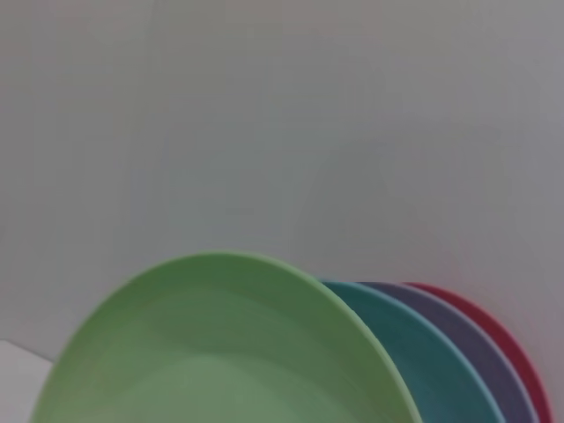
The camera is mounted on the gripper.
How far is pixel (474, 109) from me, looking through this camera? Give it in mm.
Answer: Roughly 370 millimeters from the viewpoint.
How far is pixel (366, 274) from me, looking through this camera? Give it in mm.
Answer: Roughly 402 millimeters from the viewpoint.
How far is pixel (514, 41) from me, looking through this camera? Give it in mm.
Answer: Roughly 361 millimeters from the viewpoint.
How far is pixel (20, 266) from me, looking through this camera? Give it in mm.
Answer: Roughly 579 millimeters from the viewpoint.
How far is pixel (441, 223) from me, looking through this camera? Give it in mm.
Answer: Roughly 373 millimeters from the viewpoint.
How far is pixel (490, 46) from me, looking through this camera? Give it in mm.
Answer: Roughly 368 millimeters from the viewpoint.
